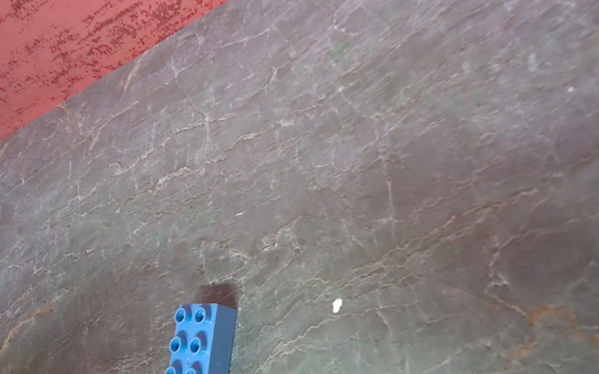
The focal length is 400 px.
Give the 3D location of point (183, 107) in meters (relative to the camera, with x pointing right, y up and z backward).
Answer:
(-0.102, 0.064, -0.362)

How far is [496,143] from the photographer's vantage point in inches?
8.00

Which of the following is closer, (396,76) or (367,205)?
(367,205)

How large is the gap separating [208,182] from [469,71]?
7.42 inches

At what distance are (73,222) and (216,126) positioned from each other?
7.18 inches

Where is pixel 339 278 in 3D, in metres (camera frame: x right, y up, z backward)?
(0.022, -0.048, -0.217)

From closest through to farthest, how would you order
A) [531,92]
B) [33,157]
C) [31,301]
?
[531,92]
[31,301]
[33,157]

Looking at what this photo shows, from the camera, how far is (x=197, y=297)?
0.871 ft

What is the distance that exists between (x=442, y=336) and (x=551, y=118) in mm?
110

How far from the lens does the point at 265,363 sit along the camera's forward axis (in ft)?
0.72

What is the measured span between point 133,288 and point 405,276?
21.2cm

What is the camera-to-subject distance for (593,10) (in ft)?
0.67

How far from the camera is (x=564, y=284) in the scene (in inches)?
6.45

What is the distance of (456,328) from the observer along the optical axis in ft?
0.58

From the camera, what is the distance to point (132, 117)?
1.318ft

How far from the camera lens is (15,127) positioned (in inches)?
23.63

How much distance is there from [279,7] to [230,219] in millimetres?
172

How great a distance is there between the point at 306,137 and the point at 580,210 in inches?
6.23

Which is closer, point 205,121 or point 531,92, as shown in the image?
point 531,92

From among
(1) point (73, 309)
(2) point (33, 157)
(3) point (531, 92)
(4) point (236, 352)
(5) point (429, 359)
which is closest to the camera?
(5) point (429, 359)

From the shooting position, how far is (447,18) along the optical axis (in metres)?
0.25

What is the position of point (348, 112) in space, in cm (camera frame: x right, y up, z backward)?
(3.1, 4.3, -26.1)

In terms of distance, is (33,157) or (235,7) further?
(33,157)
